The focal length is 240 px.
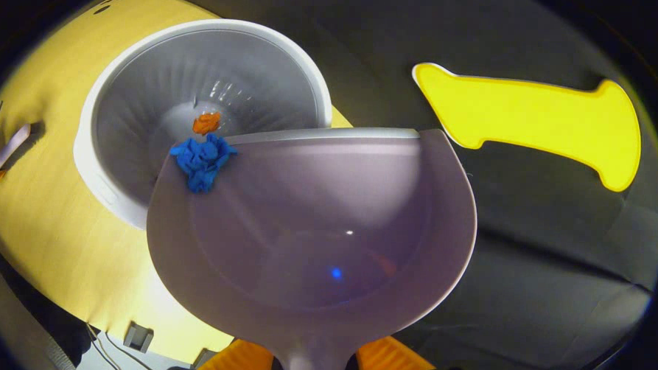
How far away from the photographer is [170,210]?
0.437 ft

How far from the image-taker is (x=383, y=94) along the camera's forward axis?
344mm

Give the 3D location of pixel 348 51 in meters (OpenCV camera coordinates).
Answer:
(0.032, -0.226, 0.298)

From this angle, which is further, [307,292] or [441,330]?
[441,330]

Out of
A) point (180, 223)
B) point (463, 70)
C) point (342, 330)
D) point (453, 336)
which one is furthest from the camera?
point (453, 336)

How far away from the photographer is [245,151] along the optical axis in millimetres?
167

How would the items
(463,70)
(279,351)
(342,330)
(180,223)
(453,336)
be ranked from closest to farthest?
1. (279,351)
2. (342,330)
3. (180,223)
4. (463,70)
5. (453,336)

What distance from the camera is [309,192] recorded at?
0.558 ft

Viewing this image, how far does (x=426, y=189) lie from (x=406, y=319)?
0.11m

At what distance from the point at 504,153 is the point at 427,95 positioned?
145 millimetres

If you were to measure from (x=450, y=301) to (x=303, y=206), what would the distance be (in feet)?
1.69

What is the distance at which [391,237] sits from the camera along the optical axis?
0.16m

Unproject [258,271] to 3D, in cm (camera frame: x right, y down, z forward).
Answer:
(-4.8, 6.6, 14.6)

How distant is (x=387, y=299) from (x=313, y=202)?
0.302 feet

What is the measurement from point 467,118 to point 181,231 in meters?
0.35

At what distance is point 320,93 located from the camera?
25.1cm

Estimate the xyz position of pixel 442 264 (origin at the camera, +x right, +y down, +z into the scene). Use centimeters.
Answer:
(7.1, 5.3, 12.5)

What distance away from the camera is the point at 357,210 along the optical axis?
0.556 ft

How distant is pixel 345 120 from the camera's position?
469 mm

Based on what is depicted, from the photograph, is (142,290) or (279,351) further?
(142,290)

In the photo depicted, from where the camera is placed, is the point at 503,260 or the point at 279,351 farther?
the point at 503,260

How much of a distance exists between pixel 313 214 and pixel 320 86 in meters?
0.17

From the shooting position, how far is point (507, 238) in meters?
0.40
